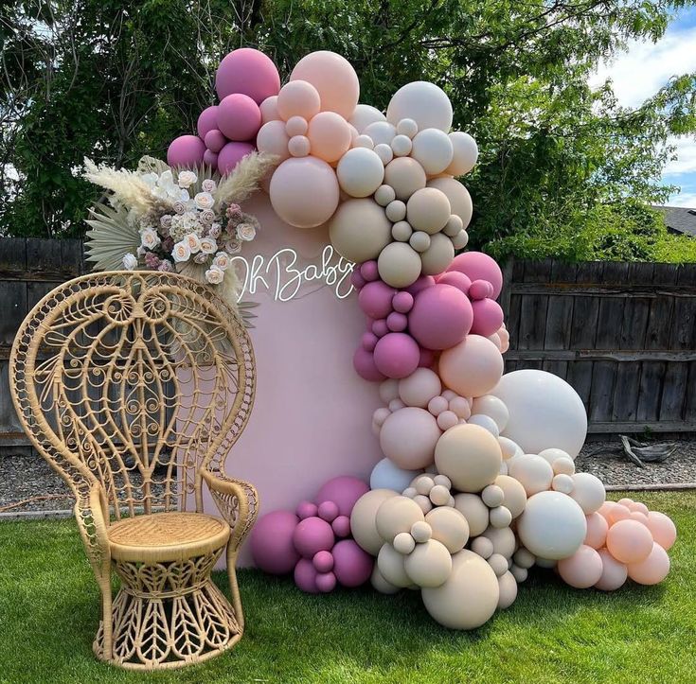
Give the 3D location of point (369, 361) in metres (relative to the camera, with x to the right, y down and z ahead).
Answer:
(0.09, 0.09, 2.64)

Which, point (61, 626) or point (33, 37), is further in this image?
point (33, 37)

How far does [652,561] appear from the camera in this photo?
8.55 ft

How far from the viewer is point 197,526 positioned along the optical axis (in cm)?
225

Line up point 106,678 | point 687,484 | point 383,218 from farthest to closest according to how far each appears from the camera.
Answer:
point 687,484 > point 383,218 > point 106,678

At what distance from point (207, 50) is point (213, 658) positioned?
383 cm

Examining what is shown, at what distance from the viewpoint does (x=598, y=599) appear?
8.48ft

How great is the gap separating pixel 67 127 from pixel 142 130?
0.51 m

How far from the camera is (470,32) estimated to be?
4512mm

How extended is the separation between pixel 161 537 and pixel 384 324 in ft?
3.90

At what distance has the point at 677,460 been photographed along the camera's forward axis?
4727 millimetres

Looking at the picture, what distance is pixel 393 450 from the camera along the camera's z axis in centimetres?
255

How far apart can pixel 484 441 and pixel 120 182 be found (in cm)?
178

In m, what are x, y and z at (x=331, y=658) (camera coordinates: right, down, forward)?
(-0.06, 1.11, 2.13)

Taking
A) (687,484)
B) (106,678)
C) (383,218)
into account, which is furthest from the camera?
(687,484)

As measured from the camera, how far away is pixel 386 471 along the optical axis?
264 cm

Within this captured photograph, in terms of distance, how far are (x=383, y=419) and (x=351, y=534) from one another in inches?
19.8

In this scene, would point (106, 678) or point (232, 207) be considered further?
point (232, 207)

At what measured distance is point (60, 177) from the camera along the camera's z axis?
412 centimetres

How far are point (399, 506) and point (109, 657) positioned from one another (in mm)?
1117

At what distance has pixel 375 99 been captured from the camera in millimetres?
4352

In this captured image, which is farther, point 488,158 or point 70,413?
point 488,158

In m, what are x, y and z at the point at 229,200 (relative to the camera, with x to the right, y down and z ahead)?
(-0.50, -0.60, 2.57)
